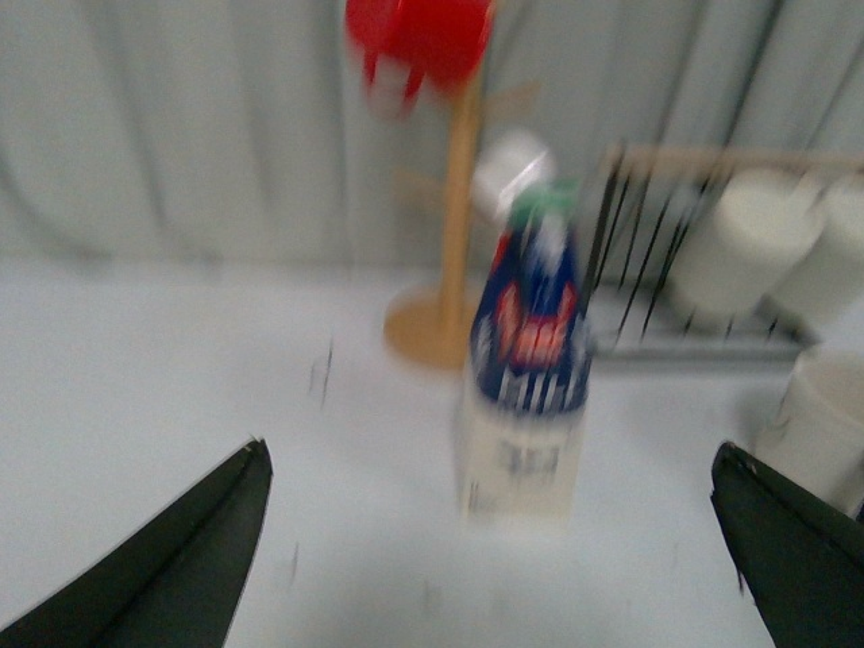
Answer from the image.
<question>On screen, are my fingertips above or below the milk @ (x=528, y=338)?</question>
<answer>The fingertips appear below the milk @ (x=528, y=338) in the photo.</answer>
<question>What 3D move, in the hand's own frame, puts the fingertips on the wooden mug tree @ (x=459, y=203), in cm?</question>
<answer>Go 1.3 cm to the right, 5.6 cm down and 34.5 cm forward.</answer>
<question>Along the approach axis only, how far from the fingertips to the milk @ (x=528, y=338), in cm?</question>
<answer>Approx. 13.7 cm.</answer>
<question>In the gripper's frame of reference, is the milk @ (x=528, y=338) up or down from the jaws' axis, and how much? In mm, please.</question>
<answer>The up/down offset of the milk @ (x=528, y=338) from the tool axis, in the end effector's frame, is 58 mm down.</answer>
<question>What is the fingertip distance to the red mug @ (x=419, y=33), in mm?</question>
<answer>roughly 291 mm</answer>
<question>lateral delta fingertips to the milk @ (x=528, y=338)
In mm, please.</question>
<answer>It comes to 36 mm to the right.</answer>
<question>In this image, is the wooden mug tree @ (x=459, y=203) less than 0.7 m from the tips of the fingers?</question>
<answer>yep</answer>
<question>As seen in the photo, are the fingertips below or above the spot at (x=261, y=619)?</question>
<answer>The fingertips appear above the spot at (x=261, y=619) in the photo.</answer>
